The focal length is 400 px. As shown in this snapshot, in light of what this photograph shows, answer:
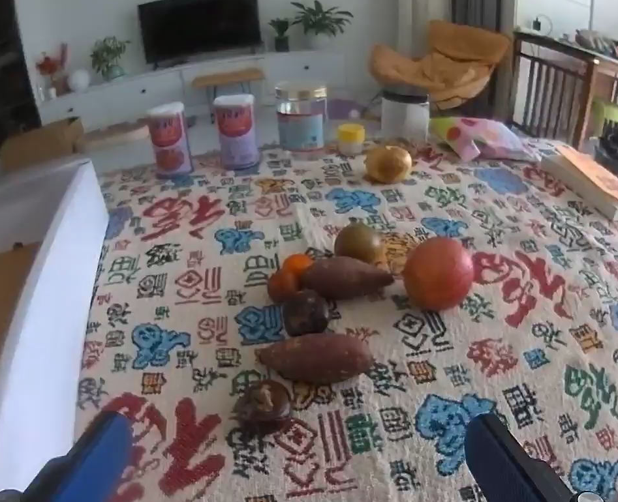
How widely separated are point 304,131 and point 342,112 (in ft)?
6.867

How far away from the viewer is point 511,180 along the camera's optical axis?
2.031 ft

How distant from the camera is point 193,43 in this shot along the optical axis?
103.73 inches

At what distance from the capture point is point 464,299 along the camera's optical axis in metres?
0.389

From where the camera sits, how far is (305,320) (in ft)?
1.075

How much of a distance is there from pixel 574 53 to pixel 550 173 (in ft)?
5.460

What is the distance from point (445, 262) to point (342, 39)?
9.716 ft

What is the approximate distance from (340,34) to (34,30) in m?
2.368

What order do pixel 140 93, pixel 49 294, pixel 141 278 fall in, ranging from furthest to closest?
pixel 140 93 > pixel 141 278 > pixel 49 294

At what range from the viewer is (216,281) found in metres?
0.426

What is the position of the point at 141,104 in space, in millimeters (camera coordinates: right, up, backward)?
(-1222, 1125, -2692)

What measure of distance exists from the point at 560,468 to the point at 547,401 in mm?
64

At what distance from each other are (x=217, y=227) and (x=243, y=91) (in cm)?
254.2

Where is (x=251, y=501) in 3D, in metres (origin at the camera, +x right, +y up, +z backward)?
(-0.038, -0.167, -0.231)

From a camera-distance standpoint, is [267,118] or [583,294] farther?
[267,118]

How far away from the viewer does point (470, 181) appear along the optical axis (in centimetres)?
61.0

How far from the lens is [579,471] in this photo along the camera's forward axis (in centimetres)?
22.3

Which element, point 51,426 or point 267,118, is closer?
point 51,426

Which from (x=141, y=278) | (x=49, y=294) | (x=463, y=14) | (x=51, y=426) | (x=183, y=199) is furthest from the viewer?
(x=463, y=14)

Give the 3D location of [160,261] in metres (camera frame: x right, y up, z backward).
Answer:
(-0.177, -0.009, -0.459)

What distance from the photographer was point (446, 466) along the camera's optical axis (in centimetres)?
24.4

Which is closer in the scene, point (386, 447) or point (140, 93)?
point (386, 447)

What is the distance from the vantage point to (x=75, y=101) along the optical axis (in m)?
2.550
